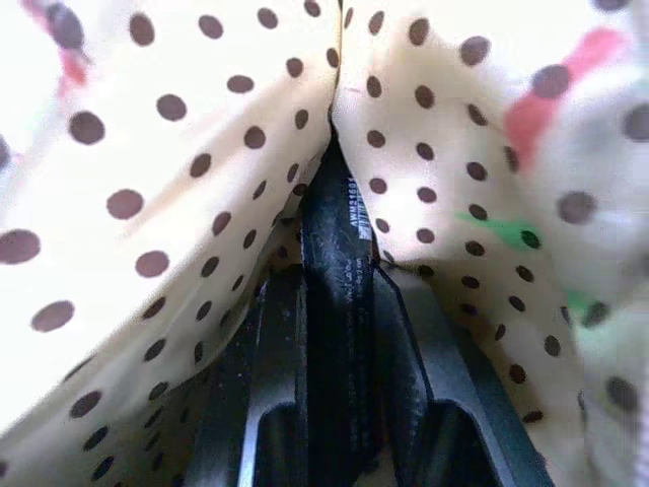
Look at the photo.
So how far away from us is the point near (339, 264) in this picture? I need it in mm.
90 mm
camera to the spot at pixel (271, 361) distance pls
I need it in mm.
64 mm
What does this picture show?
A close-up of a gripper holding a slim black object with small pale print on it, surrounded by folds of cream fabric with dark polka dots.
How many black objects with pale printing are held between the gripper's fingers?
Just one
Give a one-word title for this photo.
Gripper
